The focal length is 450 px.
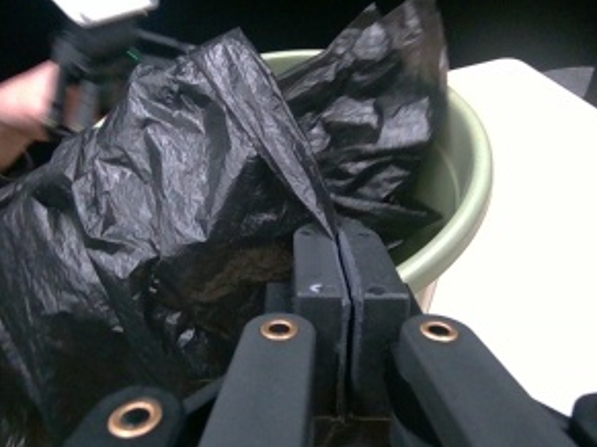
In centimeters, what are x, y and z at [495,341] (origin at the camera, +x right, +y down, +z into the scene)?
(14.8, 8.9, 33.9)

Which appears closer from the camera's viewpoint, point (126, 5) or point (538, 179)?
point (126, 5)

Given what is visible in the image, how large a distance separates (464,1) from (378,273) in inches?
52.01

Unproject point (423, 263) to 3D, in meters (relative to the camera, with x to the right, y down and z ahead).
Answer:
(0.045, 0.015, 0.164)

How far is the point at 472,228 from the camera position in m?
0.176

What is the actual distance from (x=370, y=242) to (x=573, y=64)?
1694mm

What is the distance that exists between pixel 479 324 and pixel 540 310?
0.166 feet

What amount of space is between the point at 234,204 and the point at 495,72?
602 mm

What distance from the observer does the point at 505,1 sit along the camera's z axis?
1225 mm

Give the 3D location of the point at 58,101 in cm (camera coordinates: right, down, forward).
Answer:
(-18.6, -9.4, 33.8)

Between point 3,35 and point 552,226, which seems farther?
point 3,35

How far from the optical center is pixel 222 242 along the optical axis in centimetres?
13.3

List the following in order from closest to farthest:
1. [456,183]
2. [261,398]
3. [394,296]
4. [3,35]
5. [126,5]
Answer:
[261,398] < [394,296] < [456,183] < [126,5] < [3,35]

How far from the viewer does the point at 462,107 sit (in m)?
0.222

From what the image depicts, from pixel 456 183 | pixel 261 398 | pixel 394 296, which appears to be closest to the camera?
pixel 261 398

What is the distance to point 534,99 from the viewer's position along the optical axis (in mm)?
562

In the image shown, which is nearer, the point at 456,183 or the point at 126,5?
the point at 456,183

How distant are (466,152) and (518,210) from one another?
0.849 feet

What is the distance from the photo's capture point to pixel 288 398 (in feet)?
0.189

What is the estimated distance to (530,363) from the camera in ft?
1.064

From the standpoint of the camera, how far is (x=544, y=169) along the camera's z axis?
469 mm

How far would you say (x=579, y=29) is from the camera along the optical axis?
136.7cm
